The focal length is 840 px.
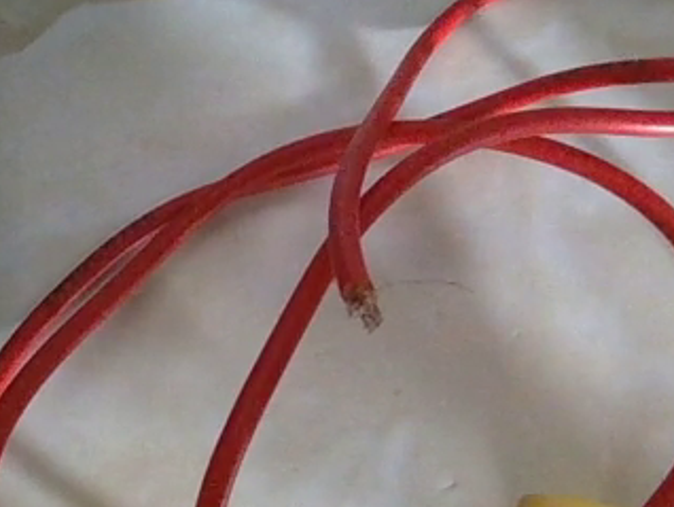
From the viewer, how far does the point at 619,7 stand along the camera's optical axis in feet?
0.466

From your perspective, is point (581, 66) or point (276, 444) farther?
point (581, 66)

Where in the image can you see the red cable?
(87, 283)

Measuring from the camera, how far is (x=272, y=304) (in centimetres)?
11.5

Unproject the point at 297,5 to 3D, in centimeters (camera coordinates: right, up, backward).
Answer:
(-0.6, 3.9, -12.9)

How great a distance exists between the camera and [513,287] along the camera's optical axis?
4.89 inches

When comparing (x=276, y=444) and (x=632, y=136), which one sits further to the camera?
(x=632, y=136)

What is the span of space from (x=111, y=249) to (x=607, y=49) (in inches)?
3.35

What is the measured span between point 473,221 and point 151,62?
0.174 feet

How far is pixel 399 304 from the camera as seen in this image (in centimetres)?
12.0

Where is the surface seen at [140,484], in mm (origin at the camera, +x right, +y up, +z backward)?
(-25, -30, -105)

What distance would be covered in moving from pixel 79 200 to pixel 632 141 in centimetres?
8.5

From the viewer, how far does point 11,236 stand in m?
0.110

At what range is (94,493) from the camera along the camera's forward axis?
0.340 feet

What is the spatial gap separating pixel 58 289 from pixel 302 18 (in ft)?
0.184

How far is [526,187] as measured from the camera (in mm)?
129

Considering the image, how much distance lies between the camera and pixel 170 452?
107mm
